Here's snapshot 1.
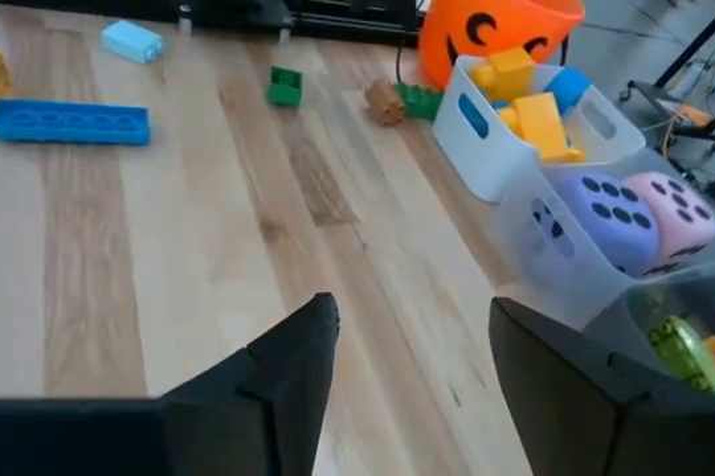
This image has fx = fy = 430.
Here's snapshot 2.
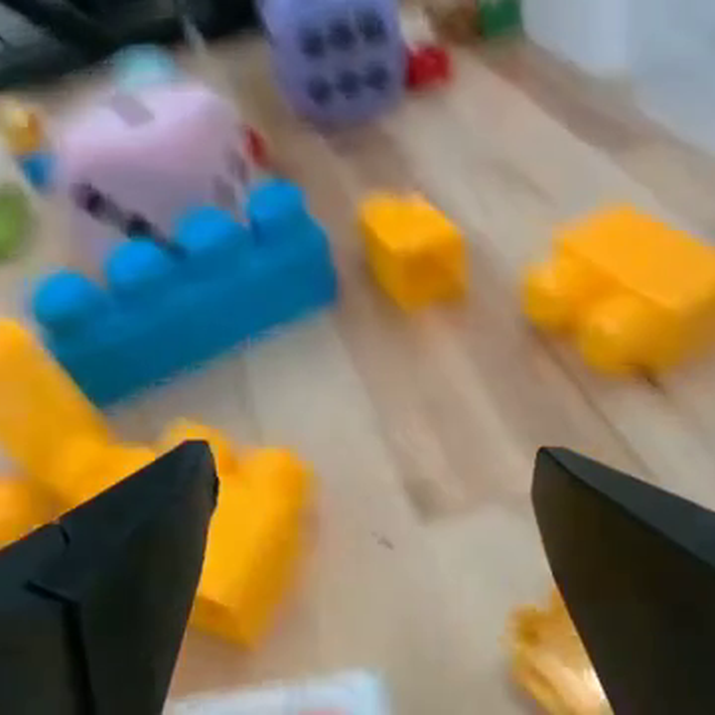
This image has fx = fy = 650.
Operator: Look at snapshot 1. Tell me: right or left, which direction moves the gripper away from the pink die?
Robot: Left
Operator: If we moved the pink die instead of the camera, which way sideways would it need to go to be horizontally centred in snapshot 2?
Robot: Right
